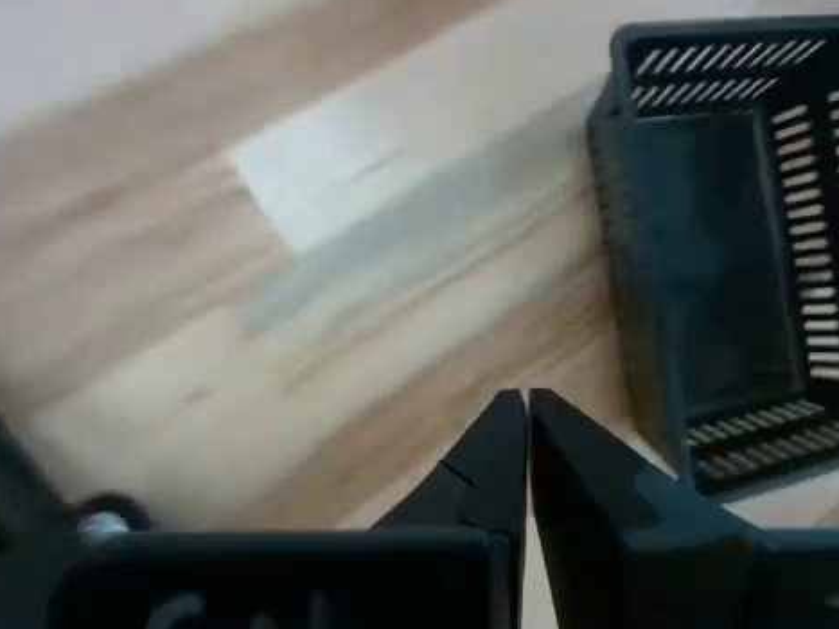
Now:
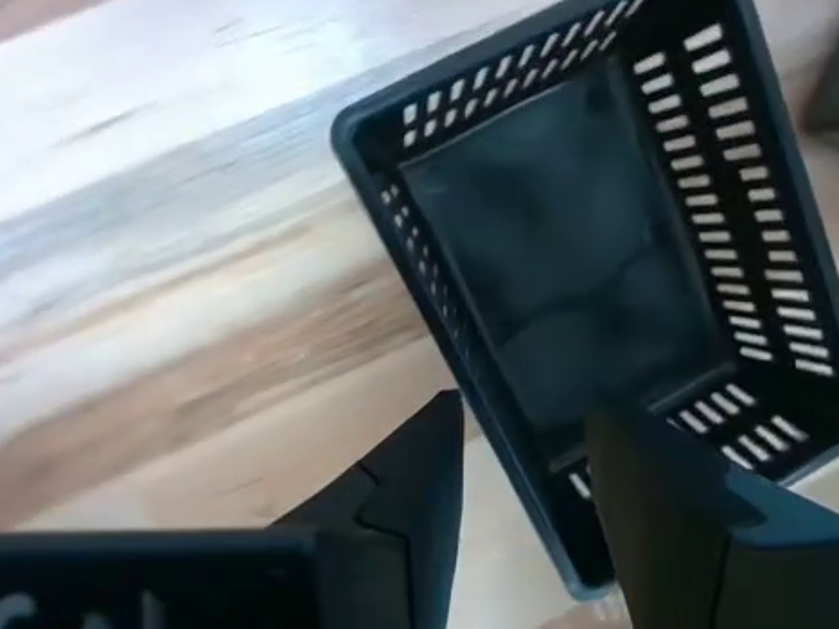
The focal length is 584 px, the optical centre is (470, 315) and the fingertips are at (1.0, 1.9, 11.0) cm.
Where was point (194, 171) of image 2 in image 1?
[443, 195]
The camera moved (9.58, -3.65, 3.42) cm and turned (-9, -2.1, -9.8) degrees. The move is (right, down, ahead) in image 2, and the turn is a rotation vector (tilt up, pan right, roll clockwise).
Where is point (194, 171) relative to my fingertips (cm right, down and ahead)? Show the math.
In image 1: (443, 195)
Lens distortion: small
Without the rotation = (443, 195) rotated by (9, 2.1, 9.8) degrees = (493, 95)
Parallax in x = 493 - 194 = 299 px
Pixels from centre = 493 - 470 = 23 px
Depth = (focal length * move right - pixels from centre * move ahead) / parallax = (584 * 9.58 - 23 * 3.42) / 299 = (5594.72 - 78.66) / 299 = 5516.06 / 299 = 18.4 cm
Right of the camera = (x - centre x) * depth / focal length = (194 - 470) * 18.4 / 584 = -8.7 cm
Down from the camera = (y - centre y) * depth / focal length = (171 - 315) * 18.4 / 584 = -4.5 cm
Offset = (right, down, depth) - fingertips = (-8.7, -4.5, 18.4) - (1.0, 1.9, 11.0) = (-9.7, -6.4, 7.4) cm
Is that point where the fingertips would close? no
